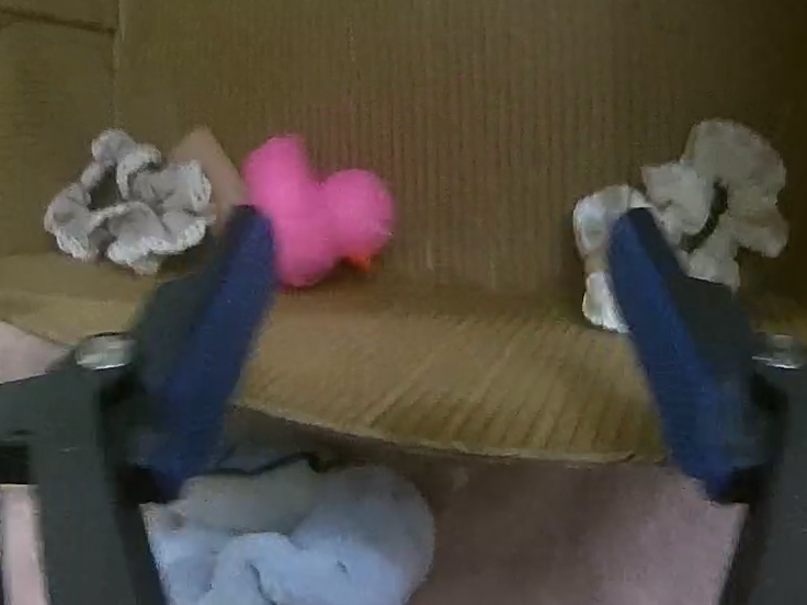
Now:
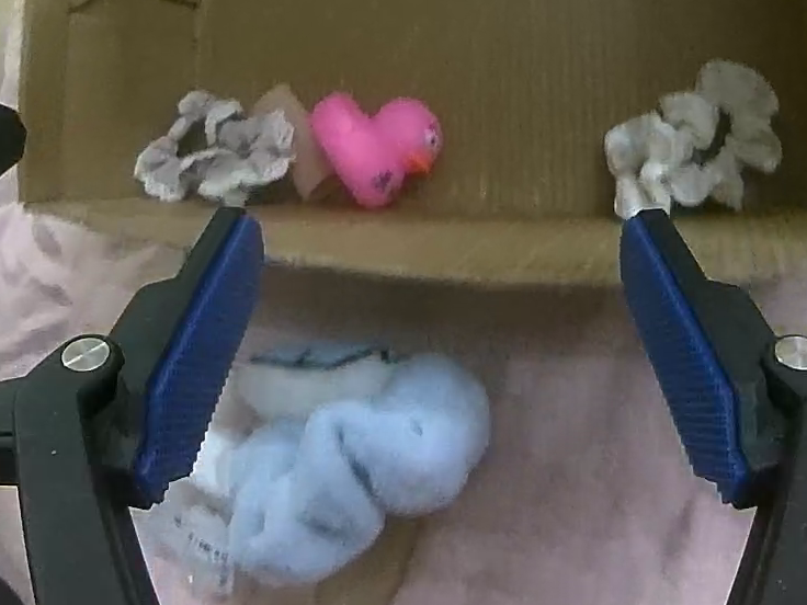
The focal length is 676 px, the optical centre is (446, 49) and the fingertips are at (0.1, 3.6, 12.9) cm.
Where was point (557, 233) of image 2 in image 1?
[512, 343]
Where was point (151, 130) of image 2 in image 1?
[61, 177]
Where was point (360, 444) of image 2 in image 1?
[278, 587]
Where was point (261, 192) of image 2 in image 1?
[174, 261]
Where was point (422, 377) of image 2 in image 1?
[354, 499]
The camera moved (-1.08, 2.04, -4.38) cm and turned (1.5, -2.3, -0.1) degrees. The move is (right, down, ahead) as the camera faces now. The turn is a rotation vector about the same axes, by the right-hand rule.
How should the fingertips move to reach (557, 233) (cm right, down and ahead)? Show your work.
Same point in image 1: (512, 343)
Lens distortion: too large to triangulate
Estimated depth ≈ 18.8 cm
Right of the camera ≈ 3.2 cm
Down from the camera ≈ 5.3 cm
From the fingertips = (right, down, depth) - fingertips = (3.2, 5.3, 18.8) - (0.1, 3.6, 12.9) = (3.1, 1.7, 5.9) cm
Between the fingers? no
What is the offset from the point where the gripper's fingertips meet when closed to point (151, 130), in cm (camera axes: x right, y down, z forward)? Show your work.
Same point in image 1: (61, 177)
Lens distortion: too large to triangulate
Estimated depth ≈ 28.8 cm
Right of the camera ≈ -13.5 cm
Down from the camera ≈ 3.7 cm
From the fingertips = (right, down, depth) - fingertips = (-13.5, 3.7, 28.8) - (0.1, 3.6, 12.9) = (-13.6, 0.1, 15.9) cm
Between the fingers? no
